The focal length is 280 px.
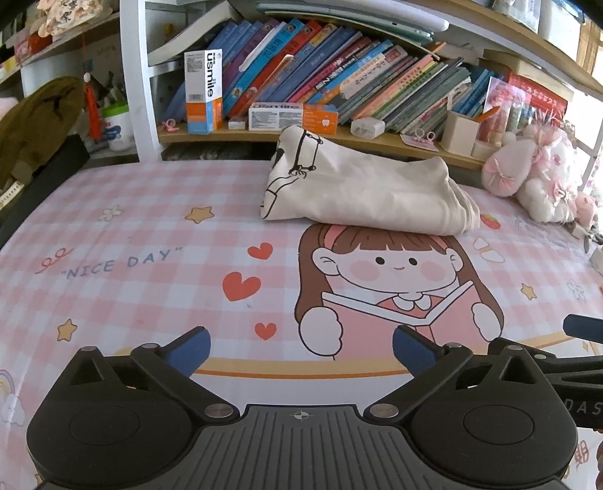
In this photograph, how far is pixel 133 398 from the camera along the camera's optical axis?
0.053 meters

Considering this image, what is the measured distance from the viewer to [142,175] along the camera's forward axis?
15.68 inches

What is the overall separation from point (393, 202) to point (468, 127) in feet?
0.948

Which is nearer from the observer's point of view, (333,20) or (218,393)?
(218,393)

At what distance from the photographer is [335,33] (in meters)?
0.372

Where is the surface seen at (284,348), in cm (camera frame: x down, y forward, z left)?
(7.6, 19.8, 1.3)

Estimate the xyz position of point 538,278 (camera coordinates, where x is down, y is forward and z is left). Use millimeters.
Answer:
(38, 268, -305)

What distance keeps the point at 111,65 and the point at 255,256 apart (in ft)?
2.315

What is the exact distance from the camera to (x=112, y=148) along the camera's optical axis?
0.478 meters

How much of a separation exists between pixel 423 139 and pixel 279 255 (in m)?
0.376

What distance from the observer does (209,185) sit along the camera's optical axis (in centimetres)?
37.2

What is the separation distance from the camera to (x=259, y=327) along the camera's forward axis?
0.690 feet

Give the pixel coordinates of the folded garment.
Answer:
(361,192)

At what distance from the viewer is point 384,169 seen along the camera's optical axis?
1.146 ft

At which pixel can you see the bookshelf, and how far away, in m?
(254, 135), 0.436 m

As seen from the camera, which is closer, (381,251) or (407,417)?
(407,417)

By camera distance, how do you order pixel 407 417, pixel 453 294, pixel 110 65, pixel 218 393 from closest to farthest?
pixel 407 417 < pixel 218 393 < pixel 453 294 < pixel 110 65

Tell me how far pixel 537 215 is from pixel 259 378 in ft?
1.630

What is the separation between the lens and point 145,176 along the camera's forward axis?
39.6cm
